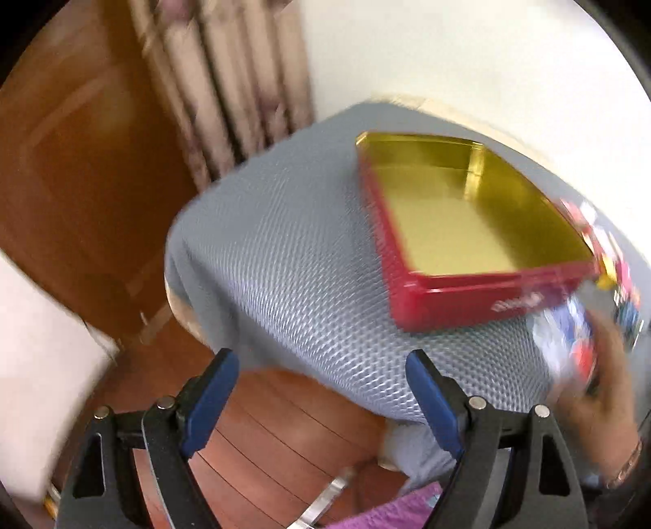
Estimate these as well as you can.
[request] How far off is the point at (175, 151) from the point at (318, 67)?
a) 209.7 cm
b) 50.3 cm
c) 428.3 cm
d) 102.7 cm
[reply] b
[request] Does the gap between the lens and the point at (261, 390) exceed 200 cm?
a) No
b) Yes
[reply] a
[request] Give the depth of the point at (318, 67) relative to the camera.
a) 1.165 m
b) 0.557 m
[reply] b
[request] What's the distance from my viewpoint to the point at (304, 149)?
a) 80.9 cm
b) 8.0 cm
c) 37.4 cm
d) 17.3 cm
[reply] c
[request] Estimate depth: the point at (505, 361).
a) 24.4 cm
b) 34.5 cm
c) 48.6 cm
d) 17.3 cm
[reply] d
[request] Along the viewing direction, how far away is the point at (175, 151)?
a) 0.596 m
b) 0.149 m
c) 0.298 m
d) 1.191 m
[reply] a
